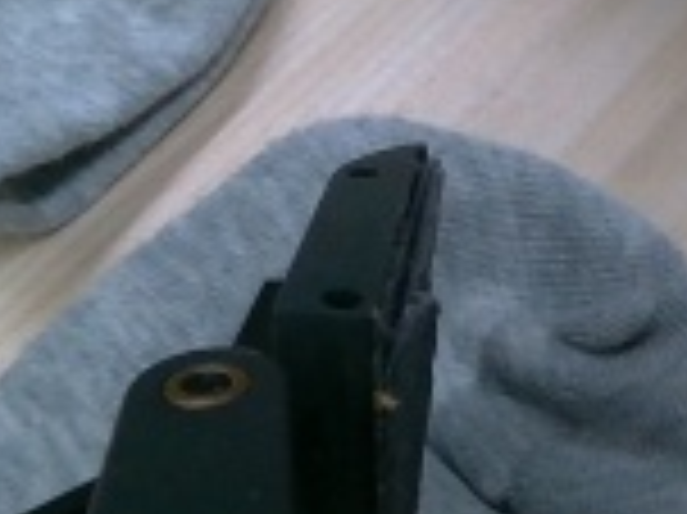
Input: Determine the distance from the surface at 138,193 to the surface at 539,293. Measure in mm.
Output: 64 millimetres
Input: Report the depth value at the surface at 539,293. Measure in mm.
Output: 123 millimetres
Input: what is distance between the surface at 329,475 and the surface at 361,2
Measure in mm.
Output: 112 millimetres
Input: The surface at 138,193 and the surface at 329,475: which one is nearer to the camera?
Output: The surface at 329,475
